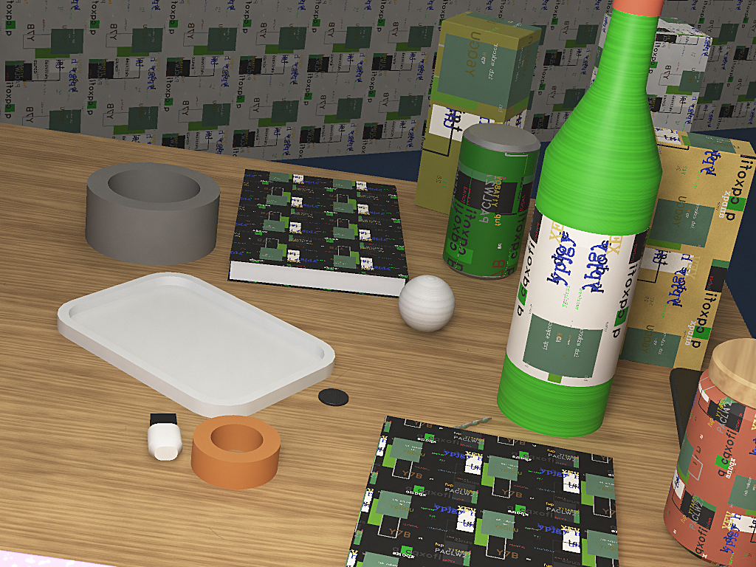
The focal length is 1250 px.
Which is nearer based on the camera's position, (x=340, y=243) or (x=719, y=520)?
(x=719, y=520)

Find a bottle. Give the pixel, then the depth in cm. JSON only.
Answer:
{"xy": [586, 241], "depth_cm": 78.7}

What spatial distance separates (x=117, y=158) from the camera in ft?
4.000

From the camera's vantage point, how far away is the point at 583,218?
2.565 ft

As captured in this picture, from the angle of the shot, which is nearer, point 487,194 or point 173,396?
point 173,396

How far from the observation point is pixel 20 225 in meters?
1.046

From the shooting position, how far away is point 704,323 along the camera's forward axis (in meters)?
0.944

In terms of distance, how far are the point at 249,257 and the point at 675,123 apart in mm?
410

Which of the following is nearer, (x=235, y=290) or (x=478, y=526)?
(x=478, y=526)

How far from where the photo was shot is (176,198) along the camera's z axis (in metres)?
1.079

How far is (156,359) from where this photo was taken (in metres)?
0.865

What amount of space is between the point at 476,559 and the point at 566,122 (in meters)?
0.283

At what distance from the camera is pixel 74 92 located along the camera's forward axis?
3624mm

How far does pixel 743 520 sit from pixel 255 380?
333mm

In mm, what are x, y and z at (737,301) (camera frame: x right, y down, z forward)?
(1012, 51, 3511)

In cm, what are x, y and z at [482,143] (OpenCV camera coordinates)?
(8.6, -11.5, 102.1)

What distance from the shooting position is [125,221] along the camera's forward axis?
39.13 inches

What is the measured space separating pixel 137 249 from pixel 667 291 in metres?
0.418
